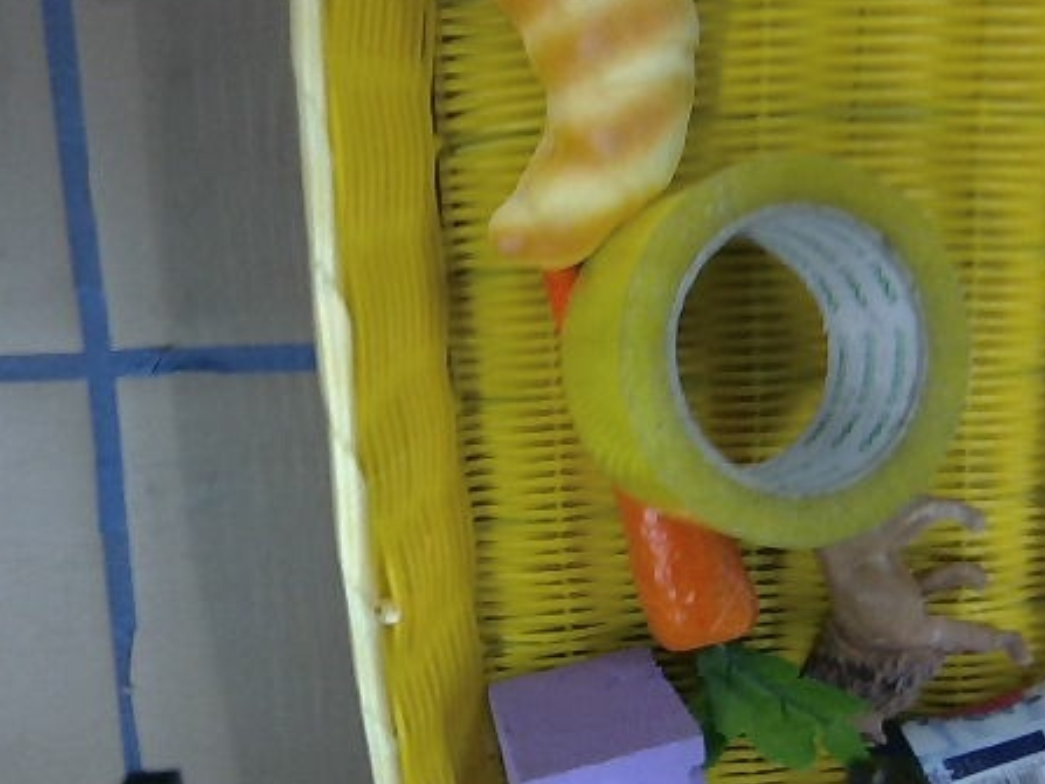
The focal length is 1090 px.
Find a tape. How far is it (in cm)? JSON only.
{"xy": [847, 232], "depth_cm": 31.2}
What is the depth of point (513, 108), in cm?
34.3
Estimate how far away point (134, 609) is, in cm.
40.1
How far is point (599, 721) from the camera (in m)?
0.352
